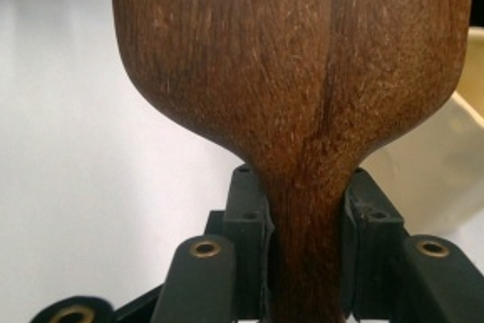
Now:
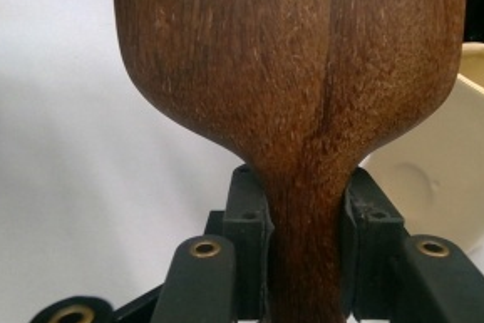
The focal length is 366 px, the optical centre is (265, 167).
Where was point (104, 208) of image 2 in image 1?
[111, 150]
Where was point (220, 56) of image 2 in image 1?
moved
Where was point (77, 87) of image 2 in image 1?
[107, 38]
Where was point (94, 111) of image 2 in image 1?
[118, 62]
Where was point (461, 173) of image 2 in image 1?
[418, 159]
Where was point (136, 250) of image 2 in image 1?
[131, 188]
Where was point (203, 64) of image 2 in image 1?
moved
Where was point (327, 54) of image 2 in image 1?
moved
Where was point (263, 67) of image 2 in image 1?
moved
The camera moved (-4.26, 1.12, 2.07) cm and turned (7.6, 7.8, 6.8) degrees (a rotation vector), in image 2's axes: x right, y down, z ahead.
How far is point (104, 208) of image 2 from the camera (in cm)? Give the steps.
Match in image 1: (111, 150)
Lens distortion: small
With the camera's turn undone = (111, 150) rotated by (-7.6, -7.8, -6.8) degrees = (49, 222)
Parallax in x = 49 − 104 = -55 px
Pixels from centre = 49 − 265 = -216 px
Depth = (focal length × move right − pixels from centre × move ahead) / parallax = (366 × (-4.26) − (-216) × 2.07) / (-55) = (-1559.16 − (-447.12)) / (-55) = -1112.04 / (-55) = 20.2 cm
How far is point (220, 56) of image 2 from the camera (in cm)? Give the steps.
Match in image 1: it moved, so can't triangulate
Estimated depth ≈ 7.9 cm
